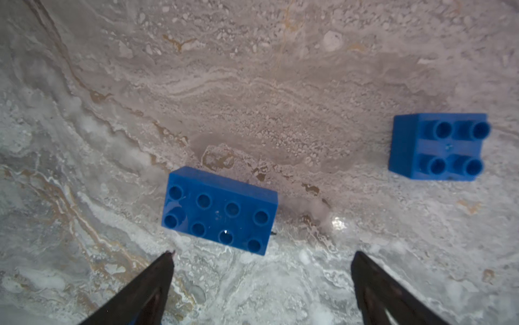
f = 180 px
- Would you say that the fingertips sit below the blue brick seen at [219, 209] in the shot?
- Yes.
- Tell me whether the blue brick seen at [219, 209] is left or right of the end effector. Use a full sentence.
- Relative to my fingers, the blue brick seen at [219, 209] is on my left.
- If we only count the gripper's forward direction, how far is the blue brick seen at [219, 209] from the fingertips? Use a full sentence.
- Along the tool axis, the blue brick seen at [219, 209] sits beyond the tool tip by 17 mm.
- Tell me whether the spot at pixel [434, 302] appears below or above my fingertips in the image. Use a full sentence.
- In the image, the spot at pixel [434, 302] is below the fingertips.
